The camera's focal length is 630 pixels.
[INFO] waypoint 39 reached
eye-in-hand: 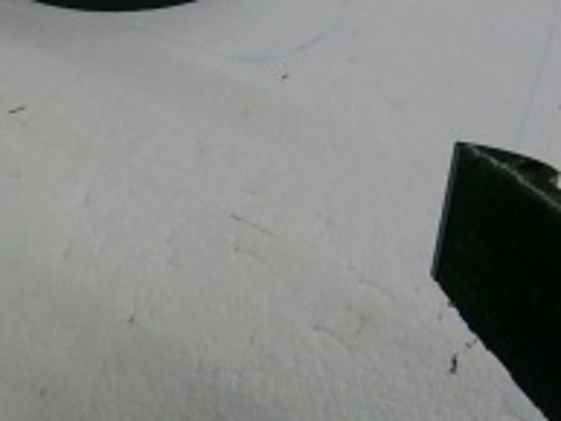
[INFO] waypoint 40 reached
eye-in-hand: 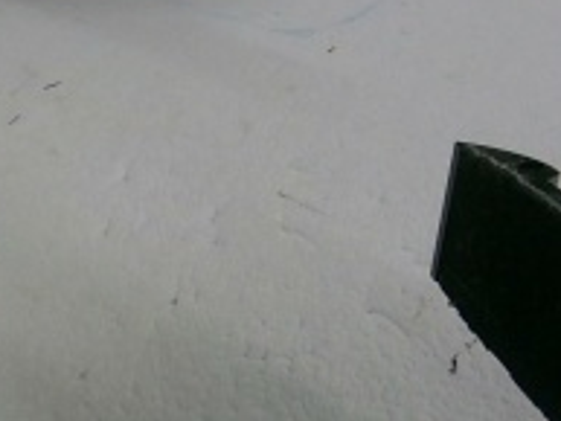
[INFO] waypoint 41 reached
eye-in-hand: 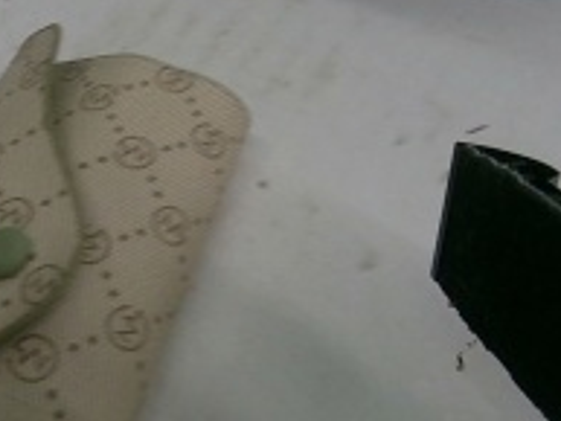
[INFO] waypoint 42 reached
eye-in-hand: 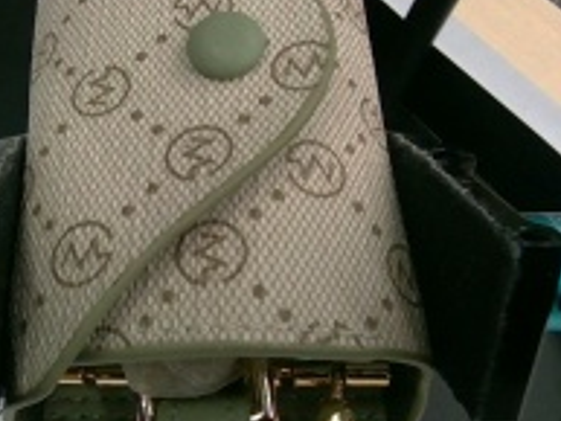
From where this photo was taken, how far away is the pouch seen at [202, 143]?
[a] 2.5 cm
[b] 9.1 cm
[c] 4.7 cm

b

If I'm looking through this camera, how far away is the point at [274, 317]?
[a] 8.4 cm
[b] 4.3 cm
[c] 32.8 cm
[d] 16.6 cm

a

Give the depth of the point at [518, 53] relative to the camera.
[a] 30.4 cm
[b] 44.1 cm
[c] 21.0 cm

a

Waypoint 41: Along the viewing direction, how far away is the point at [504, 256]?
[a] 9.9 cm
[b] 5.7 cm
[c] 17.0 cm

a

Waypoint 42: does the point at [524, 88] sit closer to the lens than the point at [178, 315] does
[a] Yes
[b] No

b

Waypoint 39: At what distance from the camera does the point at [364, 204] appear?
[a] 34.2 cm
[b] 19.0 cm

b

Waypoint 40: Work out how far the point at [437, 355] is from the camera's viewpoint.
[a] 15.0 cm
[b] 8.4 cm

a

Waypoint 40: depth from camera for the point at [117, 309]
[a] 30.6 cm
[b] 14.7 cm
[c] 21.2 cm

b

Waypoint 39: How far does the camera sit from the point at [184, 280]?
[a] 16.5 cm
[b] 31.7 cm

a

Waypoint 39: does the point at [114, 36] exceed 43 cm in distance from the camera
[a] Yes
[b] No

b

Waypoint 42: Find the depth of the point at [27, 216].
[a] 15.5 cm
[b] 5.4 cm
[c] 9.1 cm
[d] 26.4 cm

c

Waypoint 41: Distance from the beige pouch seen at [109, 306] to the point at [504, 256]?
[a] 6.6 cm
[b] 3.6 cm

a

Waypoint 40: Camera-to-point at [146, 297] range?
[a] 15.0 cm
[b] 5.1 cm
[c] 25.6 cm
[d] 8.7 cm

a

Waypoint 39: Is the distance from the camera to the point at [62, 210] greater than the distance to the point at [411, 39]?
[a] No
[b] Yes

a

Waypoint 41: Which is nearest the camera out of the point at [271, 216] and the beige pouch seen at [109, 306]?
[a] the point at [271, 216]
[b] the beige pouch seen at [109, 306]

b

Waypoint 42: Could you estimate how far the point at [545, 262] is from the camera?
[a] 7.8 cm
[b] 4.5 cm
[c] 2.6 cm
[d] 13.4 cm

a

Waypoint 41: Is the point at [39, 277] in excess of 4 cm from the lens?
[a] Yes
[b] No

a

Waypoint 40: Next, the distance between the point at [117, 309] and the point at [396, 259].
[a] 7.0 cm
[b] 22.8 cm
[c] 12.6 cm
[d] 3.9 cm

a

